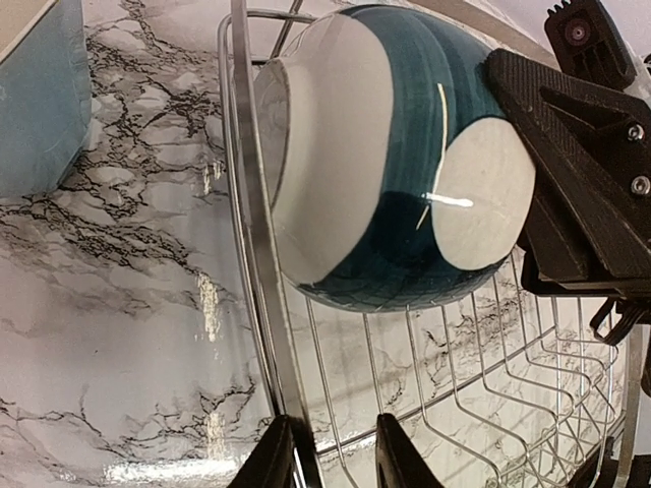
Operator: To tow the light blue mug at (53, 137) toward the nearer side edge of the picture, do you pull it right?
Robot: no
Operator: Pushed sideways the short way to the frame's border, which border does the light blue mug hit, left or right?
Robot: left
